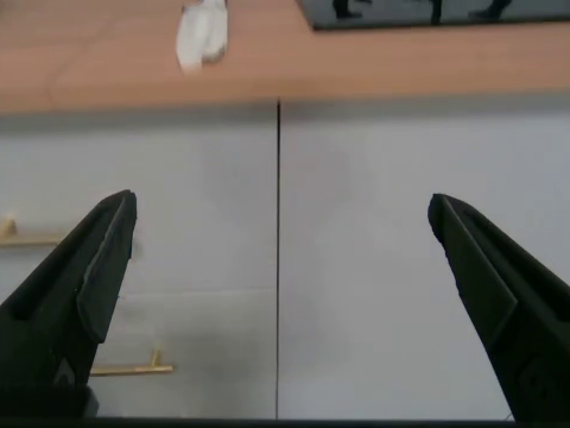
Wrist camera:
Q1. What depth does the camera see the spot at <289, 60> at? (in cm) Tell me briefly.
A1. Estimated at 28.2 cm.

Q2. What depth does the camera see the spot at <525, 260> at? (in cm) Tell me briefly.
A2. Estimated at 9.7 cm.

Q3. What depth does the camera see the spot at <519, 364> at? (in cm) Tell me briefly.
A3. Estimated at 8.9 cm.

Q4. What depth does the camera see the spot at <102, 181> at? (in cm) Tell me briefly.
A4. Estimated at 33.0 cm.

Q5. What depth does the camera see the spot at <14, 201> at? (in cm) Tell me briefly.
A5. Estimated at 32.8 cm.

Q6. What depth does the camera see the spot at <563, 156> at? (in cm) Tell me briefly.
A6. Estimated at 38.6 cm.

